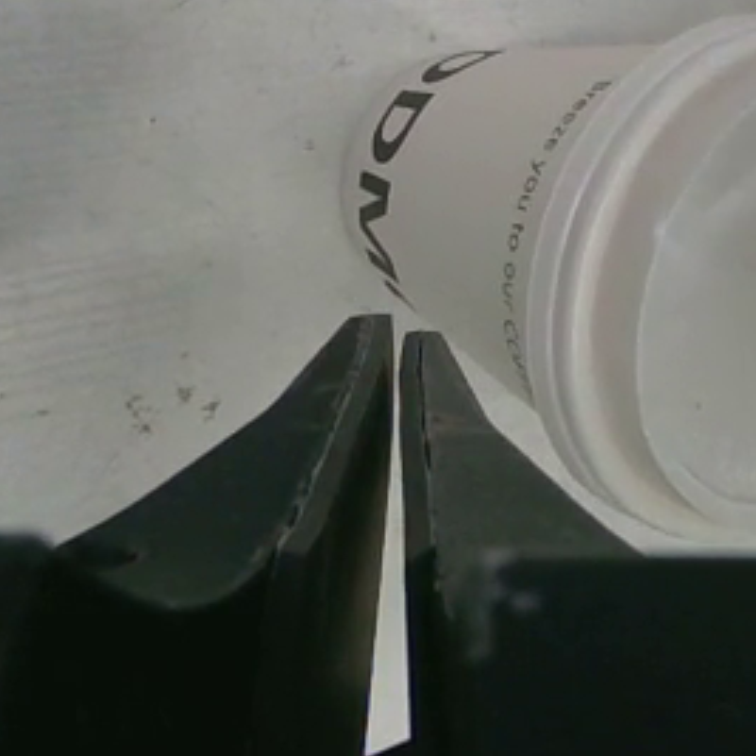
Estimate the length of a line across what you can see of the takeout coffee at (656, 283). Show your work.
Real size ≈ 7.7 cm
Edges: (656, 46), (656, 530)
Size in the image = 530 - 46 = 484 px
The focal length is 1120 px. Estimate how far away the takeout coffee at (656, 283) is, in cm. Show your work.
Depth = focal length · real size / size in the image = 1120 · 7.7 / 484 = 17.8 cm
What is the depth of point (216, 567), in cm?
7.2
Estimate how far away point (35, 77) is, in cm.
22.5
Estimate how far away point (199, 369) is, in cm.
25.7
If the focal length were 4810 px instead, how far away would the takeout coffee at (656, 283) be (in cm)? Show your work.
Depth = focal length · real size / size in the image = 4810 · 7.7 / 484 = 76.5 cm
